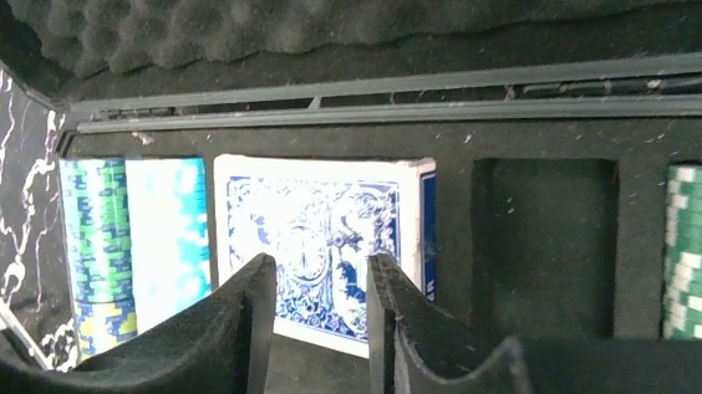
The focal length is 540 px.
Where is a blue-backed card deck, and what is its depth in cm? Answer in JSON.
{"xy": [320, 213], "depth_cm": 18.5}
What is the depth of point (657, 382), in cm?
3.3
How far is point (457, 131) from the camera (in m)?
0.163
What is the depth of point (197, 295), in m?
0.228
